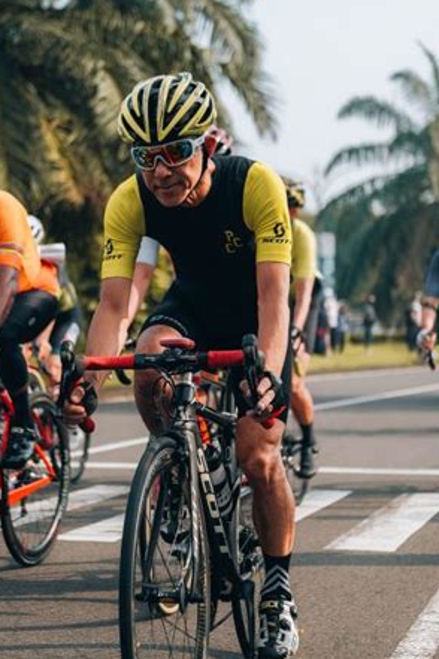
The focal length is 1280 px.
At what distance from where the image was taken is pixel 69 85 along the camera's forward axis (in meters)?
19.1

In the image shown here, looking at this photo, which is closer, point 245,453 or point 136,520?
point 136,520

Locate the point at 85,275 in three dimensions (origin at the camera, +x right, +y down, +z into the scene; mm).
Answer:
(-2235, -899, 21336)

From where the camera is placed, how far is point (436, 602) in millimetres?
5790

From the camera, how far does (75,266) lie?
20.6 m

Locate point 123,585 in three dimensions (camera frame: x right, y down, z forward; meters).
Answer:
(-0.26, 0.70, 3.50)

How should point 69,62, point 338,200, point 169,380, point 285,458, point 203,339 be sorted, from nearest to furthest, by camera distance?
point 169,380, point 203,339, point 285,458, point 69,62, point 338,200

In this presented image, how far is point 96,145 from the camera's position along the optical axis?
62.4 feet

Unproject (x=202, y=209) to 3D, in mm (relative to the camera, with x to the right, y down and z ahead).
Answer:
(-61, -426, 4556)

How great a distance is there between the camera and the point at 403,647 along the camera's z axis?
5.02m

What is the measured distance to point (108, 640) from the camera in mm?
5115

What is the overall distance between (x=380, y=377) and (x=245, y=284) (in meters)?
22.5

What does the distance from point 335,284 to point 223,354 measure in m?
39.2

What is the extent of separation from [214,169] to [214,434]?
0.97 meters

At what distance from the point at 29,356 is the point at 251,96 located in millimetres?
12113

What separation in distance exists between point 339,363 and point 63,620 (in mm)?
27487

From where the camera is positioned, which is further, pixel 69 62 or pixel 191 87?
pixel 69 62

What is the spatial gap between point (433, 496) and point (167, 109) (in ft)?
18.3

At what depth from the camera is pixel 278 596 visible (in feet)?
15.3

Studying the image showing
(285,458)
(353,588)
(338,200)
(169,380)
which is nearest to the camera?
(169,380)

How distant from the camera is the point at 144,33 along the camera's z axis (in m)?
19.9

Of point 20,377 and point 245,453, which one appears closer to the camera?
point 245,453

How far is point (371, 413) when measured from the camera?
16.9 m
